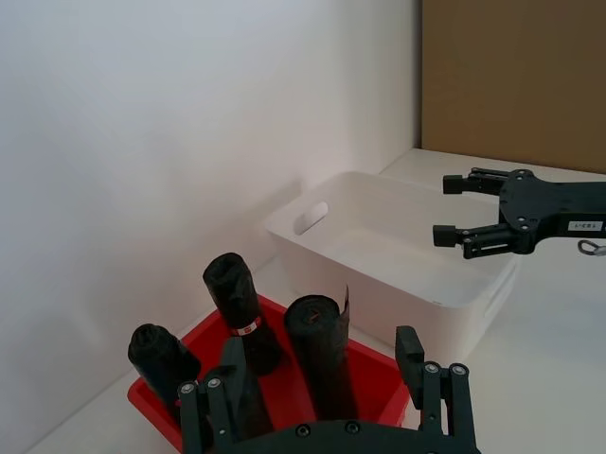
Q: What's the camera's distance to the spot at column 320, row 249? (in inches) Number only.
A: 24.5
Q: How far is it from the spot at column 236, row 224 over to the spot at column 132, row 272? (in inches) Number only.
A: 6.5
Q: Please tell me the depth of the spot at column 122, row 420 as seen from the camera. (in inches) Number only.
A: 17.1
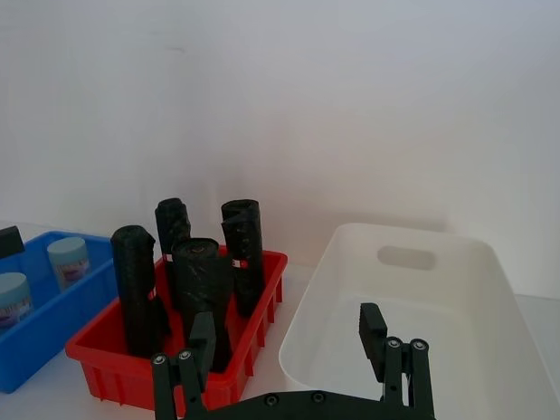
Q: What's the camera's distance to the spot at column 437, row 263? (in inches) Number only.
A: 19.0
Q: How far is it from the spot at column 437, row 263 over to the spot at column 383, row 113? (in inches) Number only.
A: 8.6
Q: Please tell me the depth of the spot at column 526, row 272 as seen from the camera. (in inches) Number only.
A: 20.6
